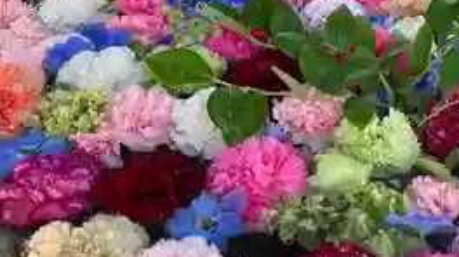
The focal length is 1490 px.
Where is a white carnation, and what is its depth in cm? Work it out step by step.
Position in the image: (103, 70)
Opposite edges: (58, 73), (145, 68)
Apparent size = √((145 - 58)² + (73 - 68)²) = 87 px
Actual size ≈ 6.1 cm
Depth = focal length · actual size / apparent size = 1490 · 6.1 / 87 = 104.5 cm
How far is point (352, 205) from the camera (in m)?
0.91
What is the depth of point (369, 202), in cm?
90.1
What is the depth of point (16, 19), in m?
1.14
